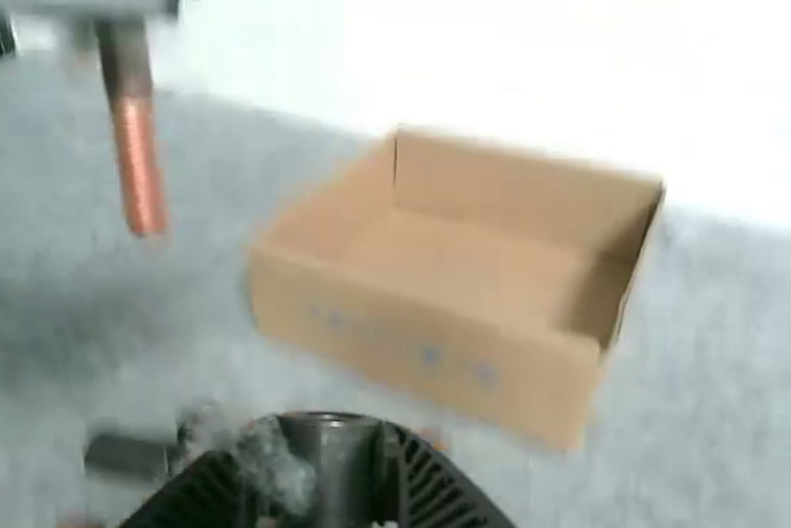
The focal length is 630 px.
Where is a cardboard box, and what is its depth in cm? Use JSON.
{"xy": [460, 270], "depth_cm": 33.5}
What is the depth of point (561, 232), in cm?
35.5
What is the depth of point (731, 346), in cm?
29.1
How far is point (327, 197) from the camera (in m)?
0.32
